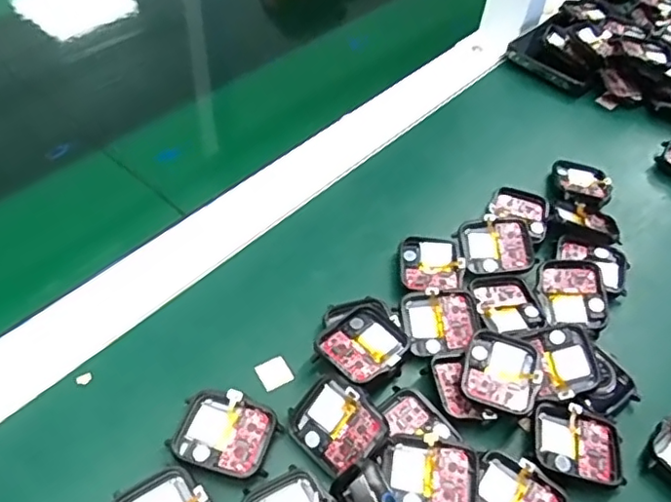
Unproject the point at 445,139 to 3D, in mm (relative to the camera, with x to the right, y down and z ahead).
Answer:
(82, -83, 444)

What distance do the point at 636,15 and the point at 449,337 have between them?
0.396 meters

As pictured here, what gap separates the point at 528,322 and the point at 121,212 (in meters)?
0.905

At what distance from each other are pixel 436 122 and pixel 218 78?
54.7 centimetres

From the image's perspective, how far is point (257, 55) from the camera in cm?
151.0

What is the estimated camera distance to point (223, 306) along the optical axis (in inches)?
13.03

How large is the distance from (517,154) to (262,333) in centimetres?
24.6

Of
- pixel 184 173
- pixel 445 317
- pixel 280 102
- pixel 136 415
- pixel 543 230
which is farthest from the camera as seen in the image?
pixel 184 173

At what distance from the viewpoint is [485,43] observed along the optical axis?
530 mm

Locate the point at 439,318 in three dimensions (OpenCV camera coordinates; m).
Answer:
(0.057, 0.037, 0.328)

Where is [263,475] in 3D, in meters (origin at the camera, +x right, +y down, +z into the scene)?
(-0.033, 0.102, 0.269)

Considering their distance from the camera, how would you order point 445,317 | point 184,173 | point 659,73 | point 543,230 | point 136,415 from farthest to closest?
point 184,173, point 659,73, point 543,230, point 445,317, point 136,415

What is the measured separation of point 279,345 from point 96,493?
0.110m

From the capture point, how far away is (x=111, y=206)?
1075 millimetres

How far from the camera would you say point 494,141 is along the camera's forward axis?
0.457m

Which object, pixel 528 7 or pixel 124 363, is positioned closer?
pixel 124 363

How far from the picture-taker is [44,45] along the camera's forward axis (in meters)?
1.029

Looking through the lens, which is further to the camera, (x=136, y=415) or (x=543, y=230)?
(x=543, y=230)

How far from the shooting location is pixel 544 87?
0.501m

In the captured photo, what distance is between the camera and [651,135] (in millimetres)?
470

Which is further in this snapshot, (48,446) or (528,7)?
(528,7)

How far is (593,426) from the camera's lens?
0.971ft

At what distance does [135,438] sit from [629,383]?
254 millimetres
